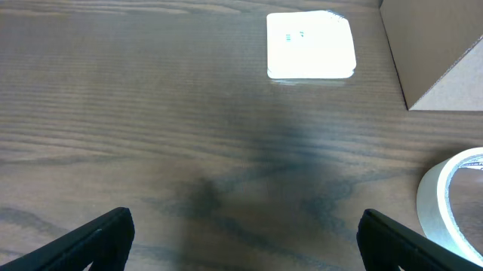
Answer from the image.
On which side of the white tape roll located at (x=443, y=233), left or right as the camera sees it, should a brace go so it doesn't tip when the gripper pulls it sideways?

left

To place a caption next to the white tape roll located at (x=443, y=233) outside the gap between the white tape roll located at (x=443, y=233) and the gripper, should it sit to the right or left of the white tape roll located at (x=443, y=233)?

right

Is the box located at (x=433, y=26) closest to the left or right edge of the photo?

right

